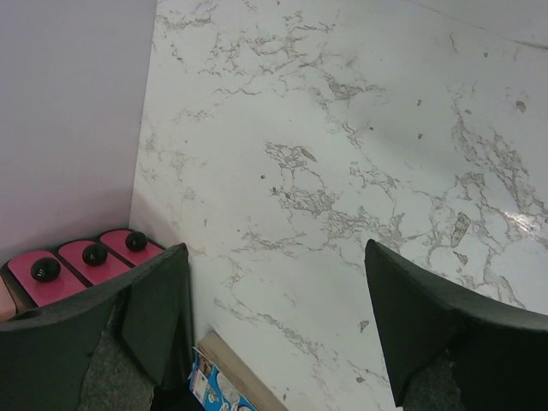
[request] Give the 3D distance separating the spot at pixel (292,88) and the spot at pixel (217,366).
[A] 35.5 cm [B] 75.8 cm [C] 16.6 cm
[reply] A
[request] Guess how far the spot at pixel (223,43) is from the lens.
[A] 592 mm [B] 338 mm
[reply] B
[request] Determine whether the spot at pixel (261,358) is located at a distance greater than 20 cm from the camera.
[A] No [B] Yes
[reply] B
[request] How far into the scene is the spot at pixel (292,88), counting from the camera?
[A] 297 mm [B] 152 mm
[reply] A
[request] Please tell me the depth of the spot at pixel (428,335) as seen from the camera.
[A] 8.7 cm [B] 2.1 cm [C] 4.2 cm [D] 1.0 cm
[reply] A
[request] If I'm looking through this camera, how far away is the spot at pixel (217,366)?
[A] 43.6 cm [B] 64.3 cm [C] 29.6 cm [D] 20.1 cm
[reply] A
